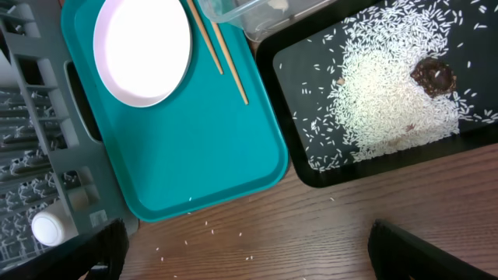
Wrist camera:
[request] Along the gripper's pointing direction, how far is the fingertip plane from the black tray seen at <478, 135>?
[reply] about 16.5cm
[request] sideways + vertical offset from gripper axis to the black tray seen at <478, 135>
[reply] right by 23.6cm and down by 3.2cm
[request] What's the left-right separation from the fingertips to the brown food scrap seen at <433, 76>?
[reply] right by 19.7cm
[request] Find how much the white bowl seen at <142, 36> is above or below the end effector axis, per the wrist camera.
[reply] up by 5.5cm
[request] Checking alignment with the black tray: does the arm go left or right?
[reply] right
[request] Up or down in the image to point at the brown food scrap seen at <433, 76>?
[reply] up
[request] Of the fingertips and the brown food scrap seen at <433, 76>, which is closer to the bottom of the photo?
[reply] the fingertips
